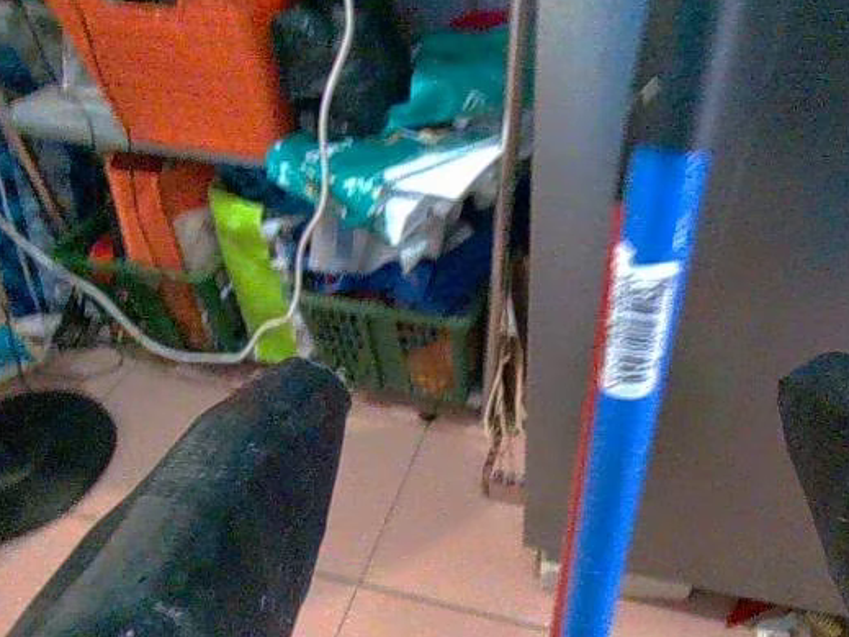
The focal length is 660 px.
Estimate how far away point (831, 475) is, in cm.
8.7
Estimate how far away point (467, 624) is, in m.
0.867
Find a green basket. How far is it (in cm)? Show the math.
Location: (419, 356)
Edges: (316, 346), (480, 351)
Apparent size = sqrt((480 - 316)^2 + (351 - 346)^2) = 164 px
True size: about 26.6 cm
Depth = focal length * true size / apparent size = 660 * 26.6 / 164 = 107.0 cm
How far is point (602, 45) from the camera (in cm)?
43.4
